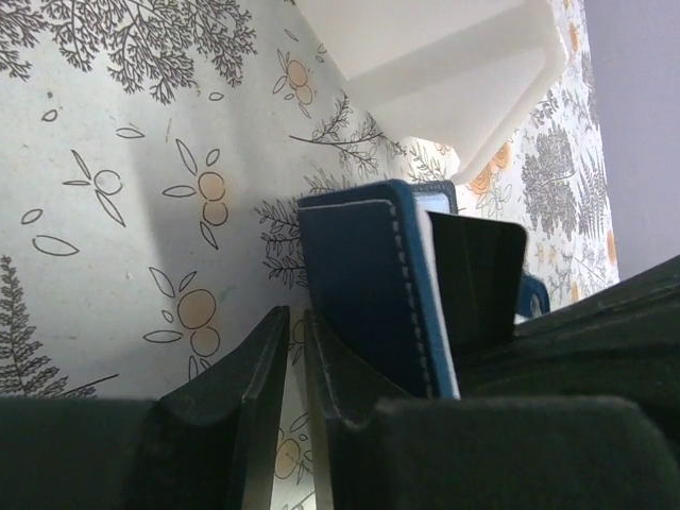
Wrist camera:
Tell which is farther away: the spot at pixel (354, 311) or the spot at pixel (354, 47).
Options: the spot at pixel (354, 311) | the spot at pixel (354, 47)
the spot at pixel (354, 47)
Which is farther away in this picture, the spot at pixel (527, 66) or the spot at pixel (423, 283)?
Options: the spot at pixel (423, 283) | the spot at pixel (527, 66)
the spot at pixel (527, 66)
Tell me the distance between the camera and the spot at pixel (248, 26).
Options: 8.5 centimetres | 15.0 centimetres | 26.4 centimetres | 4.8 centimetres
15.0 centimetres
